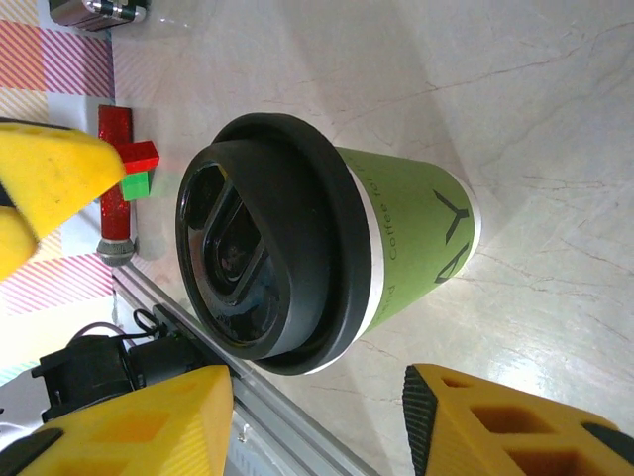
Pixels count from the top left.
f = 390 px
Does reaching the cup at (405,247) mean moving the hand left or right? Right for the cup at (405,247).
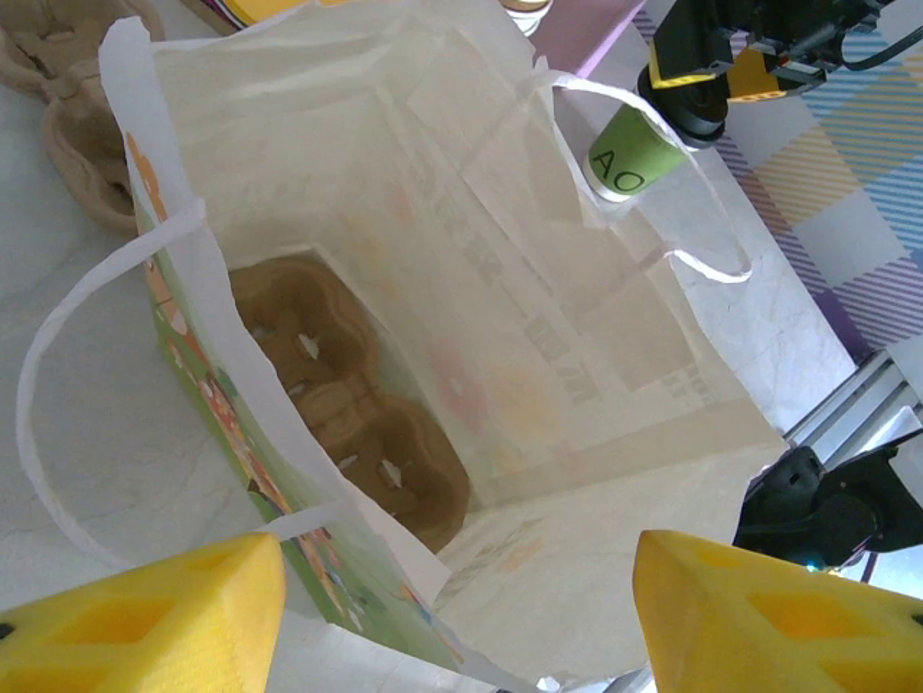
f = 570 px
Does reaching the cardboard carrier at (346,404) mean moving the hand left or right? Left for the cardboard carrier at (346,404).
